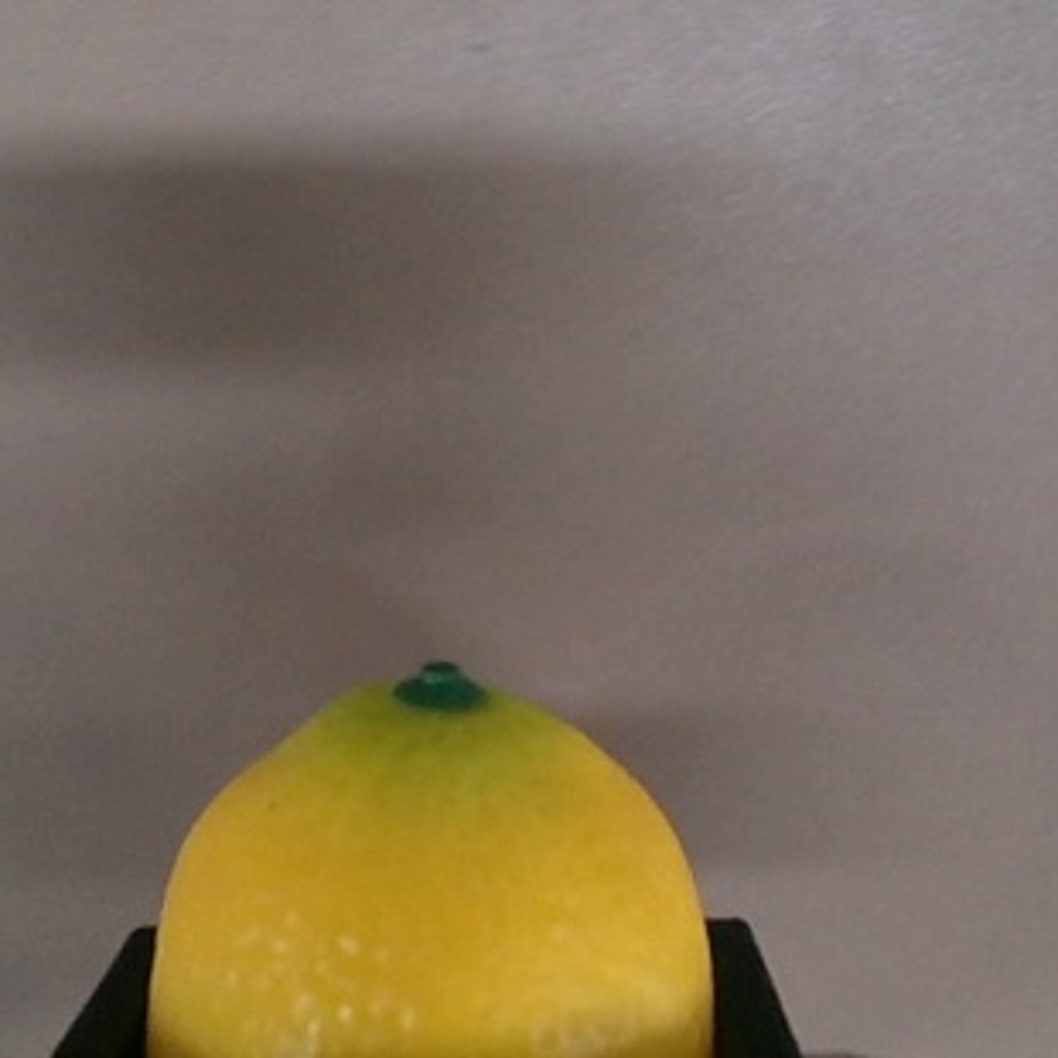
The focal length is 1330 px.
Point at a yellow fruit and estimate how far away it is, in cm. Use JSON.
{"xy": [431, 988], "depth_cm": 11.2}
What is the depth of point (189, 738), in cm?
20.3
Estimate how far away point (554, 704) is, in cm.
20.1
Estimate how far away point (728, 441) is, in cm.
19.1
